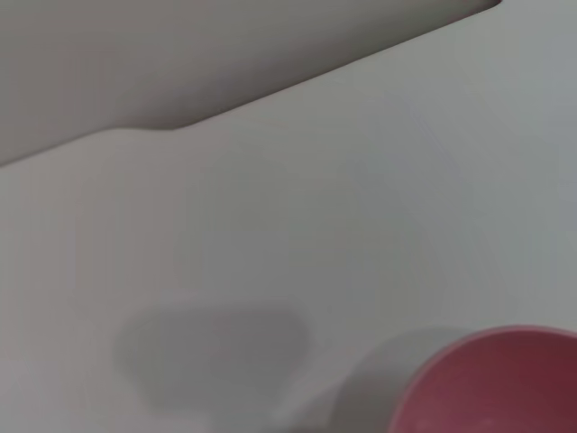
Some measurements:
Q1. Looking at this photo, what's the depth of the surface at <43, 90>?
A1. ~35.8cm

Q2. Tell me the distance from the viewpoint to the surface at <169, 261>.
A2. ~33.7cm

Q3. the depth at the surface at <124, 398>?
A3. ~29.1cm

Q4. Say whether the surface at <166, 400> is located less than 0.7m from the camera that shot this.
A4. yes

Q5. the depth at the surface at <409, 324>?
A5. ~31.6cm

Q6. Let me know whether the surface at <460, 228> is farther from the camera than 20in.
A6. no

